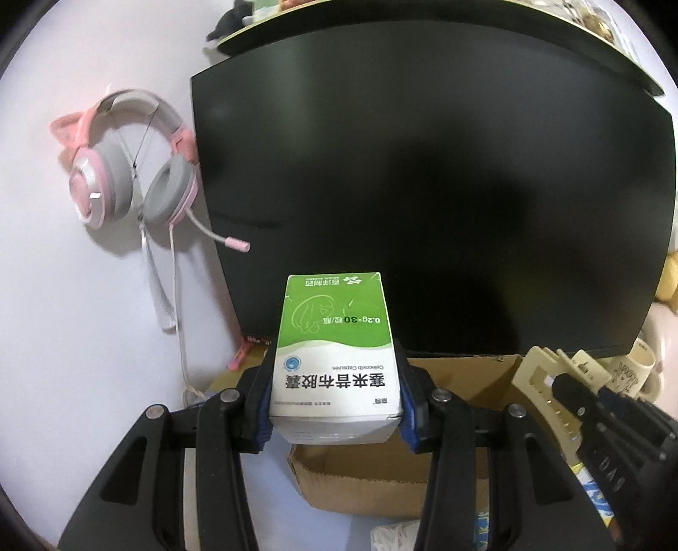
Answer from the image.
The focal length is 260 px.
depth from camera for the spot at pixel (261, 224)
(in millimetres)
262 mm

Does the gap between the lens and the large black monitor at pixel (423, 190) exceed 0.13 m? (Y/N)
Y

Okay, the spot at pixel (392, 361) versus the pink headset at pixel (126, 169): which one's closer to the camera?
the spot at pixel (392, 361)

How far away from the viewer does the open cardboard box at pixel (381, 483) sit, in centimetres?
13.3 cm

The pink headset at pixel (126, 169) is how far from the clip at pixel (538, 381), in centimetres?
41.0 cm

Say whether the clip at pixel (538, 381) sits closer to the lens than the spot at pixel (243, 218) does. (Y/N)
Y

